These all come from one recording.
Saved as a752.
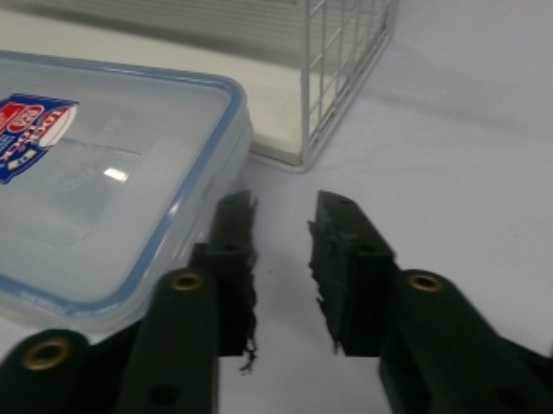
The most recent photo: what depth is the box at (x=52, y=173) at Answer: approx. 15 centimetres
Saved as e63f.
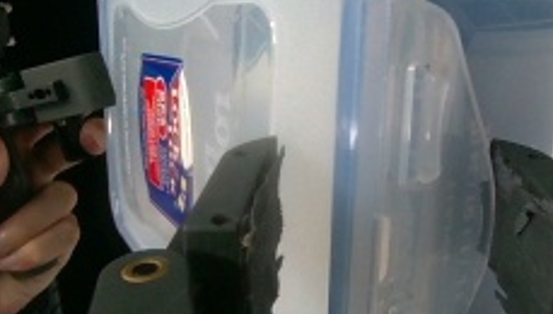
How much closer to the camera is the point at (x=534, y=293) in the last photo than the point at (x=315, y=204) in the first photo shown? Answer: 13 centimetres
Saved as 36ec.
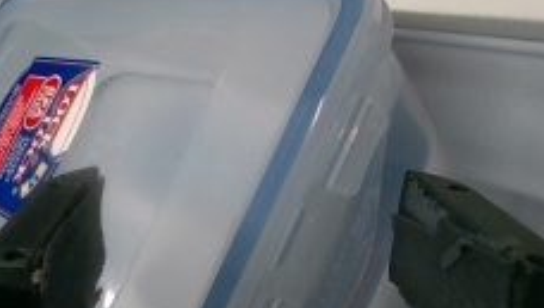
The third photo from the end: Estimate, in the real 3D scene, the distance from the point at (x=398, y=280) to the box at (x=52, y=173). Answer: approx. 14 centimetres
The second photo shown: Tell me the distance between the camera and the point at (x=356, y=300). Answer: approx. 9 centimetres
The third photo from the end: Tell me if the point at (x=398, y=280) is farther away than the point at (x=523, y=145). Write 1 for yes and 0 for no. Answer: 0
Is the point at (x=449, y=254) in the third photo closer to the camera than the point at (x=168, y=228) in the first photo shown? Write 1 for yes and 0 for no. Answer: 1
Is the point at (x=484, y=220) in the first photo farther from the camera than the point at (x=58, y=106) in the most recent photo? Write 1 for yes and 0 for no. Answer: 1
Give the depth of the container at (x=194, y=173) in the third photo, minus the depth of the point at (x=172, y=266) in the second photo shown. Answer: 4 centimetres
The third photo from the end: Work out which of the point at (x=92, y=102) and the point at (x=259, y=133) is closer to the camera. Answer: the point at (x=92, y=102)
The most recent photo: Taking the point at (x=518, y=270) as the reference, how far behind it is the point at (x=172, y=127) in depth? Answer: approx. 4 centimetres
